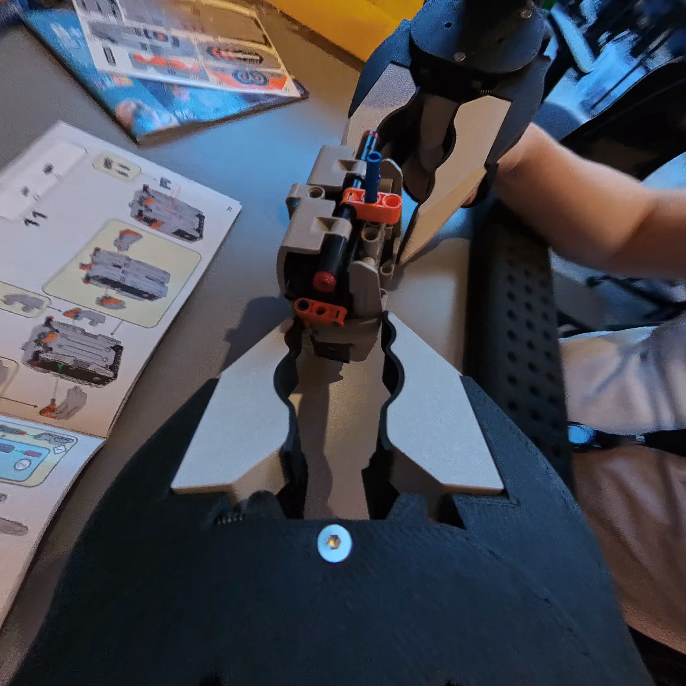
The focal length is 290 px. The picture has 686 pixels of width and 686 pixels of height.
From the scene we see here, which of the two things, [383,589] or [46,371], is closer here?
[383,589]

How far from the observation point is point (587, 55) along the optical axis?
817 millimetres

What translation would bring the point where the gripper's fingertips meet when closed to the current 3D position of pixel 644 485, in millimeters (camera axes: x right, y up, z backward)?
(274, -143, -108)

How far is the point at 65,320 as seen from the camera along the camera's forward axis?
0.512 feet

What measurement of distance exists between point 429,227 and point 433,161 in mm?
87

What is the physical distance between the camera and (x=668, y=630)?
0.271 m

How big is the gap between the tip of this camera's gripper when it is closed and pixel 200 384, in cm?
9.7

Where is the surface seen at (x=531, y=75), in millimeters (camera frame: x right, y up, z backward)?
(102, 145, -155)

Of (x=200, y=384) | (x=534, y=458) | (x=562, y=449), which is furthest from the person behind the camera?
(x=562, y=449)

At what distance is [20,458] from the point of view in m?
0.127

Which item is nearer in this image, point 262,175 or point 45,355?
point 45,355

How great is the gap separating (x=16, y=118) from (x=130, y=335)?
0.174m

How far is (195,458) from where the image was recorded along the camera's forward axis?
2.70 inches

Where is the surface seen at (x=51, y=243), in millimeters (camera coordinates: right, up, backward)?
(-172, 59, -170)

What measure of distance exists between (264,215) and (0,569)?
0.778ft

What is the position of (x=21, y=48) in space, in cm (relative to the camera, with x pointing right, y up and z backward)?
(-23.2, 21.3, -20.8)

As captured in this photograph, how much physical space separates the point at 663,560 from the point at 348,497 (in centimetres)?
29.5

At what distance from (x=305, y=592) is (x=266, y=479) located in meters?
0.028

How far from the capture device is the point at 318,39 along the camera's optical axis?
348 mm

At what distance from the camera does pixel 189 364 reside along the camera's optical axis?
0.578 ft

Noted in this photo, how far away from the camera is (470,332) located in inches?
10.31

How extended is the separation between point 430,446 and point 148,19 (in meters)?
0.415

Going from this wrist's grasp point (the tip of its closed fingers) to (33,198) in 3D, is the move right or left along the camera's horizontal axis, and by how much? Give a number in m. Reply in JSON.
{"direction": "left", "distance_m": 0.189}

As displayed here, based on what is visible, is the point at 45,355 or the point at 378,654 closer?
the point at 378,654

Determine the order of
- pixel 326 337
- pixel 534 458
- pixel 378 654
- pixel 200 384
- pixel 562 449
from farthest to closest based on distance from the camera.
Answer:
pixel 562 449
pixel 200 384
pixel 326 337
pixel 534 458
pixel 378 654

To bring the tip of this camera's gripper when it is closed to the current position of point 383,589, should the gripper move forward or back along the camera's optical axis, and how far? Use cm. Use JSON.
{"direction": "back", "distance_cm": 10.8}

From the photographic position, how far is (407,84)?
6.41 inches
